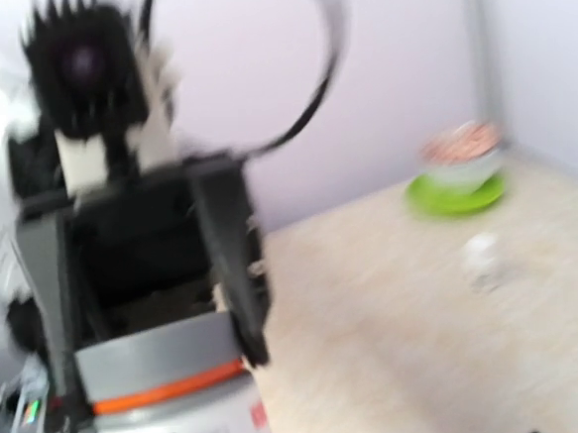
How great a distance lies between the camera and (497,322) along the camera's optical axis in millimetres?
504

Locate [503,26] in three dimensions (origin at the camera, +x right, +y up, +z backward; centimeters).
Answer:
(36.5, 32.4, -79.2)

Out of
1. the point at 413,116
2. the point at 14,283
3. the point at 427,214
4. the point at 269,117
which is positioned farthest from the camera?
the point at 413,116

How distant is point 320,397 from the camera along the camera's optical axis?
481 mm

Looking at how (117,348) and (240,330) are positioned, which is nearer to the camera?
(117,348)

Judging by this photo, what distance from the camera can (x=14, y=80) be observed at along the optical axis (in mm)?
350

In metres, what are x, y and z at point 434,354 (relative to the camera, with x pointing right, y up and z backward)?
(0.147, -0.139, -0.491)

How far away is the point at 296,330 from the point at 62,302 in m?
0.446

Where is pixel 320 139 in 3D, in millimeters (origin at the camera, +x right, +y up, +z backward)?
(52, 127, -825)

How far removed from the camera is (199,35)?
70.1 centimetres

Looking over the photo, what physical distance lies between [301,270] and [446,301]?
0.694 ft

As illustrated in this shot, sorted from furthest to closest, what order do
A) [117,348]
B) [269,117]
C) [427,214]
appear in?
1. [269,117]
2. [427,214]
3. [117,348]

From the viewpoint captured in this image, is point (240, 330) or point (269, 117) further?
point (269, 117)

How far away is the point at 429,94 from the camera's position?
33.82 inches

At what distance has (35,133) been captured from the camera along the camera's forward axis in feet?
1.030

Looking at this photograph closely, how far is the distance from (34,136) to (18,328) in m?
0.287

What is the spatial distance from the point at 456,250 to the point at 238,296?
0.532 metres

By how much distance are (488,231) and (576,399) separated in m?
0.294

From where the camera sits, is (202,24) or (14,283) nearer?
(14,283)

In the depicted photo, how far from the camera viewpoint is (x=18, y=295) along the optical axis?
486 mm

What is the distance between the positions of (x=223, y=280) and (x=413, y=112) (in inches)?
30.24

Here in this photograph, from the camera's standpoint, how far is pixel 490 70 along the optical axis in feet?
2.804

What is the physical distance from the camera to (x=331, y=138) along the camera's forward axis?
2.728ft
